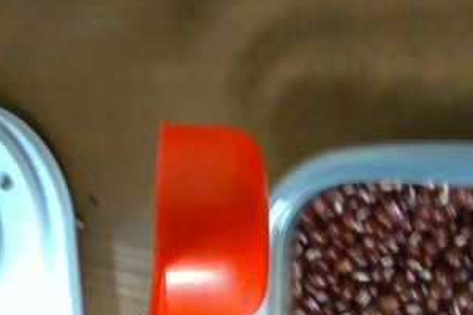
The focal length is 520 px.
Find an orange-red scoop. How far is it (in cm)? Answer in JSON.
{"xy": [209, 277], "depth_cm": 12.1}
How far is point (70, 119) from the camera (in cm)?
32.8
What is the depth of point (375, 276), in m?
0.200
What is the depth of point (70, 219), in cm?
32.3
